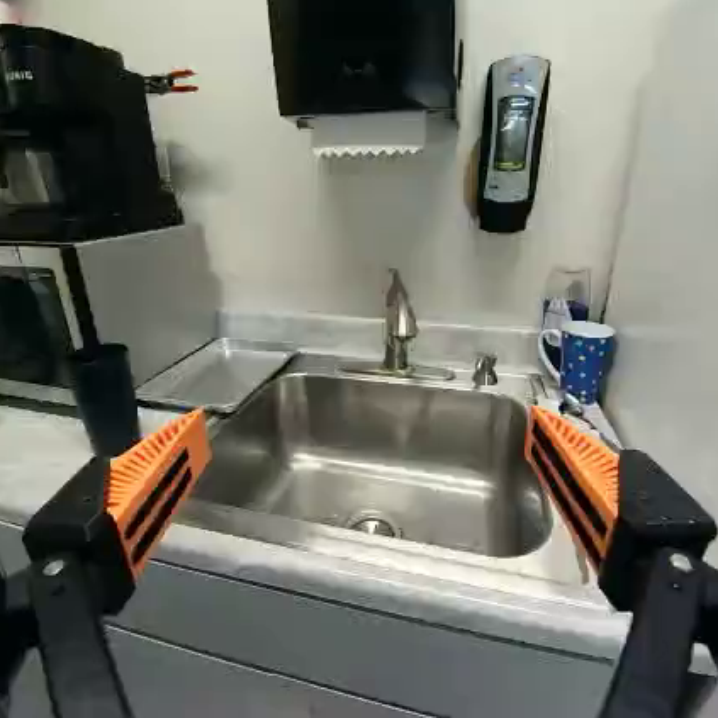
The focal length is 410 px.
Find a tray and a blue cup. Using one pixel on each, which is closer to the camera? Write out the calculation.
Tray: at (214, 379), depth ≈ 85.1 cm
Blue cup: at (588, 343), depth ≈ 73.2 cm
Depths: 73.2 < 85.1
Closer: blue cup
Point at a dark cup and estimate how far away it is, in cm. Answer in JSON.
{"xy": [104, 394], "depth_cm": 59.9}
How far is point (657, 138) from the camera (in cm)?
63.1
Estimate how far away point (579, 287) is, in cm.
83.3
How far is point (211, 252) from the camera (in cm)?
106.0
